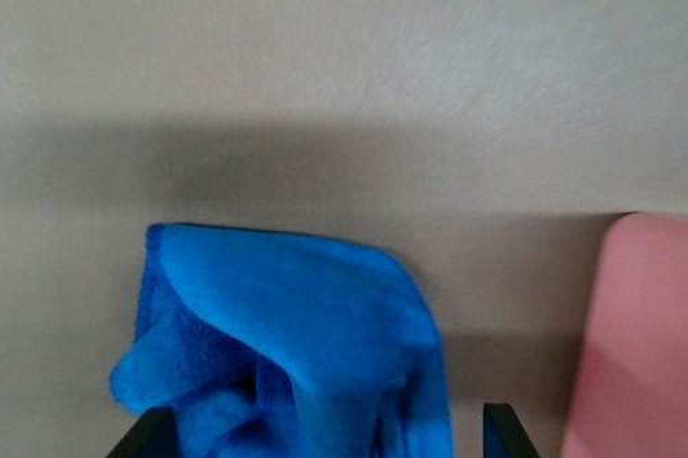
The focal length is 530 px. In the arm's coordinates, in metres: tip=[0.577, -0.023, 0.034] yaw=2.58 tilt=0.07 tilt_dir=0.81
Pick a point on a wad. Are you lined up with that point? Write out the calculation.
Wad: pixel (293, 373)
Where the gripper would land: (330, 415)
Offset right in the picture ~ -0.011 m
Offset up in the picture ~ 0.013 m
Picture right, in the arm's axes = (cos(yaw), sin(yaw)) = (cos(2.58), sin(2.58)) = (-0.846, 0.533)
Picture up, in the arm's axes = (-sin(yaw), cos(yaw)) = (-0.533, -0.846)
Move = offset right * picture right + offset up * picture up = -0.011 * (-0.846, 0.533) + 0.013 * (-0.533, -0.846) = (0.002, -0.017) m
New position = tip + move = (0.577, -0.023) + (0.002, -0.017) = (0.579, -0.040) m
Length of the move = sqrt(0.002**2 + (-0.017)**2) = 0.017 m
Lined up (within 0.02 m)? 0.017 < 0.02, so yes
